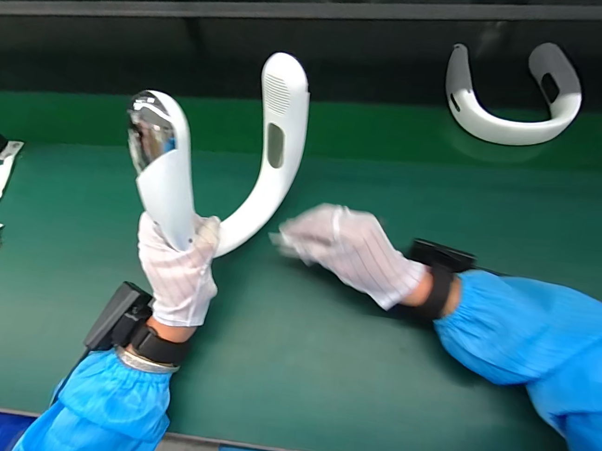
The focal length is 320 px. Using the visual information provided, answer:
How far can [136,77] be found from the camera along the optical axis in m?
1.542

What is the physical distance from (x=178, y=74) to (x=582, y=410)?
1.834 metres

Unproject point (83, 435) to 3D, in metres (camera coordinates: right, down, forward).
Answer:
(-0.198, 0.192, 0.292)

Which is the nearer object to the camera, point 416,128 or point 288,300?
point 288,300

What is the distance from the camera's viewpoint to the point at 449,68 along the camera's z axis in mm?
546

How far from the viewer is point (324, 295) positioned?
402mm

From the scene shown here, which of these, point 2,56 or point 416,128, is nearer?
point 416,128

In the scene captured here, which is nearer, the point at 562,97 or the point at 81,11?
the point at 562,97

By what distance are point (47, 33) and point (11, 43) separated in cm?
12.4

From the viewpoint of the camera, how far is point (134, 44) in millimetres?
1437

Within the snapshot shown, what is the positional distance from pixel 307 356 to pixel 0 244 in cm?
47.4

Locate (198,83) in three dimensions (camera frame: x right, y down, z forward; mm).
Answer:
(-538, -745, 1679)

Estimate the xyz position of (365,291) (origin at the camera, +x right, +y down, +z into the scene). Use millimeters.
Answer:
(66, 68, 332)

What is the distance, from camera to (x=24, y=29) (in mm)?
1151

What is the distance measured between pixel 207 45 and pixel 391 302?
1643 mm

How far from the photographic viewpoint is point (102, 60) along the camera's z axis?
1.405m

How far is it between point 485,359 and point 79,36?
1.704 m

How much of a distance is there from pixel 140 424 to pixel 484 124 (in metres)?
0.583

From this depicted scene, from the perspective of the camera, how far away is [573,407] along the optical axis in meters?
0.273

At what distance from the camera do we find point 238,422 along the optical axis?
0.367m

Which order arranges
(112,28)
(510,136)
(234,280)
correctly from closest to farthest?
(234,280) → (510,136) → (112,28)

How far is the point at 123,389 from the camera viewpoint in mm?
303

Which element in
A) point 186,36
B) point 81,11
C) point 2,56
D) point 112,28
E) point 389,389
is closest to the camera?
point 389,389
